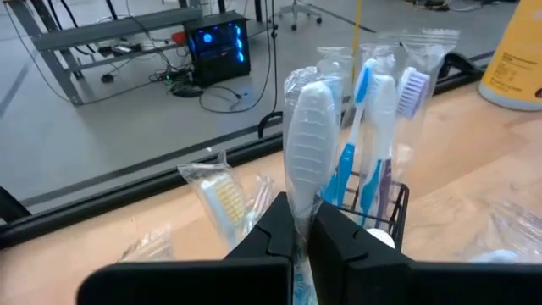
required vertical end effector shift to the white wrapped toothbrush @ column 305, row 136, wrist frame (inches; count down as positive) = -1.3
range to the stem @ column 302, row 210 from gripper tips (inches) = 0.9
